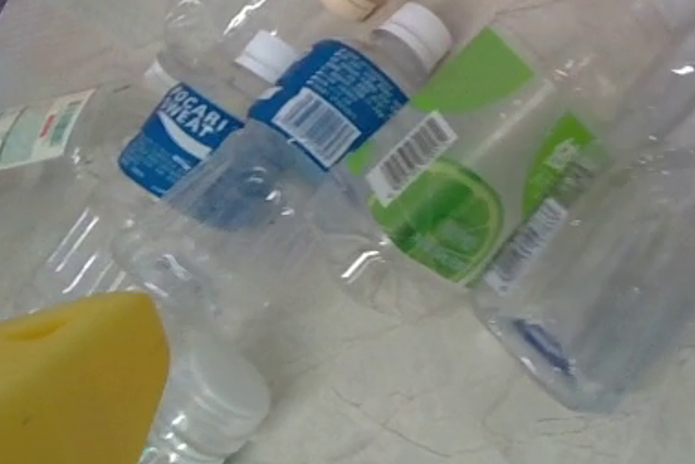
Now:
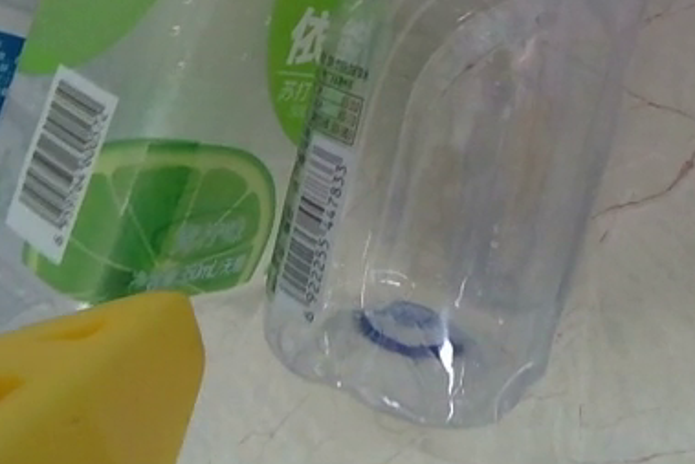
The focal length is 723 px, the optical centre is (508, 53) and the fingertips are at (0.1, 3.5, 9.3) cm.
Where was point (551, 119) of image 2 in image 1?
[679, 257]
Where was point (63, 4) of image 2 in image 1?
[450, 81]
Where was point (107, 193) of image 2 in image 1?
[426, 182]
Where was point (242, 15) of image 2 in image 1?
[537, 124]
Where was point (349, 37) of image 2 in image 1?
[589, 157]
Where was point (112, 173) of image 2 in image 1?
[435, 173]
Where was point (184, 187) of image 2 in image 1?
[463, 200]
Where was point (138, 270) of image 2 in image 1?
[418, 231]
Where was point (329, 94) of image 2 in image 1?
[567, 180]
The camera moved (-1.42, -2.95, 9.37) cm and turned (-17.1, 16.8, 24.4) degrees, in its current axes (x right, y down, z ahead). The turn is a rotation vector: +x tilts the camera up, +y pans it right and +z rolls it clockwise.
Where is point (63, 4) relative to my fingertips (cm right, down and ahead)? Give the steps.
In image 1: (450, 81)
Lens distortion: small
Without the rotation = (450, 81) rotated by (17.1, -16.8, -24.4) degrees = (196, -67)
Parallax in x = 196 - 63 = 133 px
Pixels from centre = 196 - 508 = -312 px
Depth = (focal length · move right - pixels from centre · move ahead) / parallax = (723 · (-1.42) - (-312) · 9.37) / 133 = (-1026.66 - (-2923.44)) / 133 = 1896.78 / 133 = 14.3 cm
Right of the camera = (x - centre x) · depth / focal length = (63 - 508) · 14.3 / 723 = -8.8 cm
Down from the camera = (y - centre y) · depth / focal length = (4 - 53) · 14.3 / 723 = -1.0 cm
From the fingertips = (right, down, depth) - fingertips = (-8.8, -1.0, 14.3) - (0.1, 3.5, 9.3) = (-8.9, -4.5, 5.0) cm
Would the fingertips close on that exact spot? no
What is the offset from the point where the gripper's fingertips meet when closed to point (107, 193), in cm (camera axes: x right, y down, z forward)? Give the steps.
In image 1: (426, 182)
Lens distortion: small
Without the rotation = (426, 182) rotated by (17.1, -16.8, -24.4) degrees = (225, 42)
Parallax in y = 42 - 193 = -151 px
Pixels from centre = 42 - 53 = -11 px
Depth = (focal length · move down - pixels from centre · move ahead) / parallax = (723 · (-2.95) - (-11) · 9.37) / (-151) = (-2132.85 - (-103.07)) / (-151) = -2029.78 / (-151) = 13.4 cm
Right of the camera = (x - centre x) · depth / focal length = (107 - 508) · 13.4 / 723 = -7.4 cm
Down from the camera = (y - centre y) · depth / focal length = (193 - 53) · 13.4 / 723 = 2.6 cm
From the fingertips = (right, down, depth) - fingertips = (-7.4, 2.6, 13.4) - (0.1, 3.5, 9.3) = (-7.5, -0.9, 4.1) cm
Would the fingertips close on that exact spot? no
